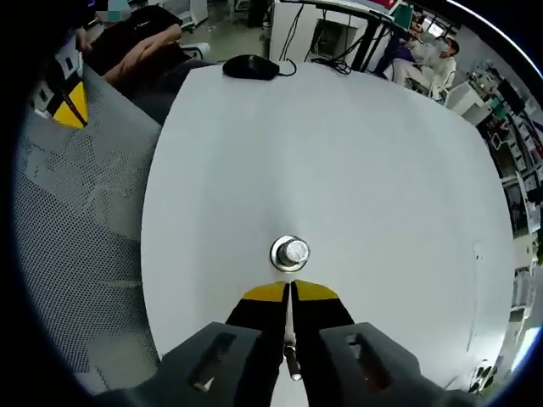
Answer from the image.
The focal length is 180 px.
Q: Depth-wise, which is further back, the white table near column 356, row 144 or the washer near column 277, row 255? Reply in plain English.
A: the white table
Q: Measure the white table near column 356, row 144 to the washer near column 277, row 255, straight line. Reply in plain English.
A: 19.1 centimeters or so.
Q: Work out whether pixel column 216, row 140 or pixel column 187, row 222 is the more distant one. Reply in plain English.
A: Pixel column 216, row 140 is further away.
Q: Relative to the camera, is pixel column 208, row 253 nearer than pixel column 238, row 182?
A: Yes
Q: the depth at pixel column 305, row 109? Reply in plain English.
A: The camera is 25.3 centimeters from pixel column 305, row 109.
